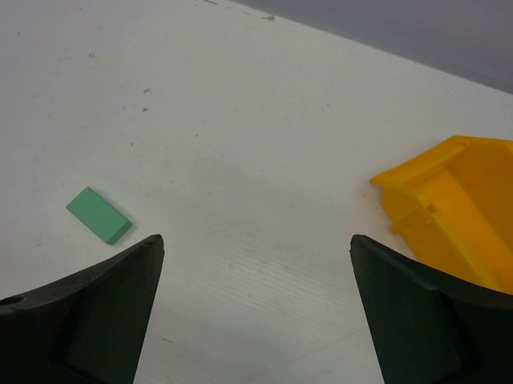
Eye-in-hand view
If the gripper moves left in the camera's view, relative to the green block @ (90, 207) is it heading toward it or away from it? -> Toward it.
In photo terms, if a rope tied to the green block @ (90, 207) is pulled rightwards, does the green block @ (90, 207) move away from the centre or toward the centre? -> Toward the centre.
